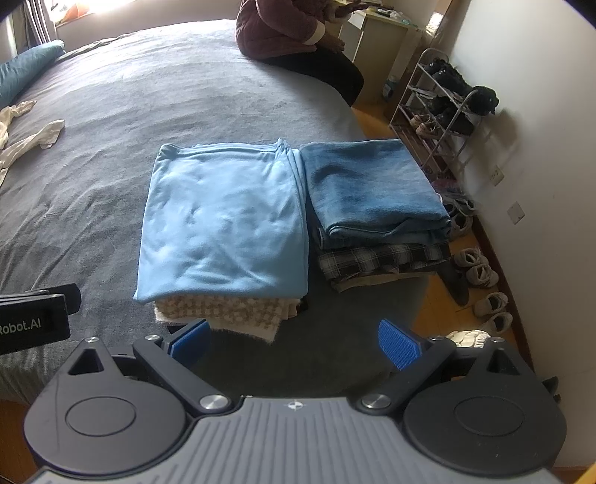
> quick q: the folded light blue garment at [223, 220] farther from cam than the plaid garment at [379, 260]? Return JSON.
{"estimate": false}
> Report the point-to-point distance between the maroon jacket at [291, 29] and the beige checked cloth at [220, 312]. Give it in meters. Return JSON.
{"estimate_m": 0.970}
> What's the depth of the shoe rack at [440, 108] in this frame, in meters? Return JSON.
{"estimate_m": 1.146}
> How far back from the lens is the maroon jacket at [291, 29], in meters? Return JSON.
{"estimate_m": 0.745}
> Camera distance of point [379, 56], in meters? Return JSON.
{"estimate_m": 1.392}
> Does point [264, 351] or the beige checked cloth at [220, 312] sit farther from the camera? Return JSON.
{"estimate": "point [264, 351]"}
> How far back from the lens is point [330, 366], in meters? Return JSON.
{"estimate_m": 0.421}
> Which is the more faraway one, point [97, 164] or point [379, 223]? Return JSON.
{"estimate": "point [97, 164]"}
